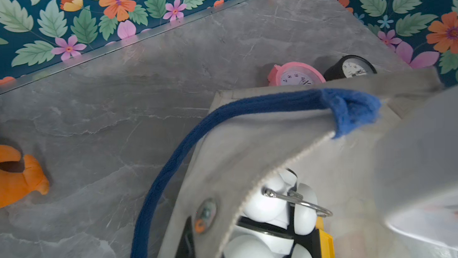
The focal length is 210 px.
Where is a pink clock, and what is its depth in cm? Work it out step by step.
Pixel: (295, 73)
Endpoints: (269, 74), (319, 72)
Size in pixels = √((319 - 269)² + (74 - 72)²) = 50 px
True size ≈ 9.8 cm
Distance = focal length × true size / size in pixels = 210 × 9.8 / 50 = 41.2 cm
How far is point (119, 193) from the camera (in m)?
0.33
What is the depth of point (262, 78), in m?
0.46
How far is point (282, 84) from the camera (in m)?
0.41
